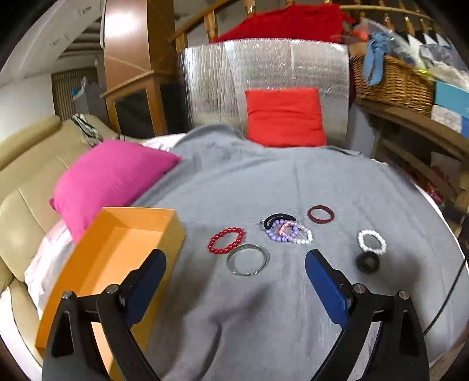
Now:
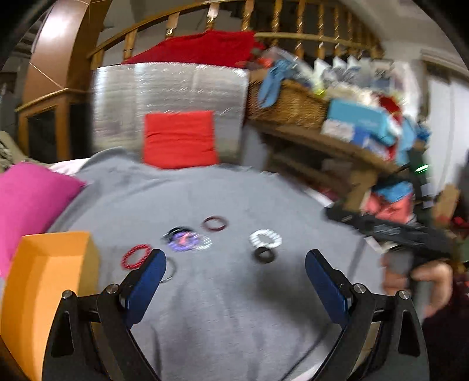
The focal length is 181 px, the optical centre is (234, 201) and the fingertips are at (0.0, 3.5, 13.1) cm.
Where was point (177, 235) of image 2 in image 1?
[276, 222]
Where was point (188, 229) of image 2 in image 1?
[289, 217]
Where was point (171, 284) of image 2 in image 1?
[256, 279]
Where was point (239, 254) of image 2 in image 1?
[341, 256]
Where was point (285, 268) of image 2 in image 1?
[389, 282]
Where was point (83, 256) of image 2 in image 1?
[163, 233]
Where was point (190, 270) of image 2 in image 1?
[282, 266]
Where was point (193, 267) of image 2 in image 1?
[287, 262]
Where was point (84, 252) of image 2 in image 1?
[165, 229]
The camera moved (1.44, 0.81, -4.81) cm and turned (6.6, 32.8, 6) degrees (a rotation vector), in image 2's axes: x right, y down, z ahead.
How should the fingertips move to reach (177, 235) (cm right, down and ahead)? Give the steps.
Same point in image 1: (276, 222)
Lens distortion: too large to triangulate
Estimated depth: about 35.1 cm
Right of the camera: about -11.5 cm
Down from the camera: about 6.9 cm
Offset = (right, down, depth) - fingertips = (-11.5, 6.9, 35.1) - (0.0, 3.5, 13.1) = (-11.5, 3.4, 22.0) cm
Would the fingertips close on that exact spot? no
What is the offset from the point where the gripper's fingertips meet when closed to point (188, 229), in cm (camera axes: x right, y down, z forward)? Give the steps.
Same point in image 1: (289, 217)
Lens distortion: small
Corrected for the turn = (289, 217) rotated by (-6.6, -32.8, -6) degrees = (185, 238)
Parallax in y = 238 - 229 = 9 px, too small to triangulate
Estimated depth: about 37.5 cm
Right of the camera: about -9.8 cm
Down from the camera: about 6.0 cm
Offset = (right, down, depth) - fingertips = (-9.8, 6.0, 37.5) - (0.0, 3.5, 13.1) = (-9.8, 2.5, 24.4) cm
Would the fingertips close on that exact spot? no
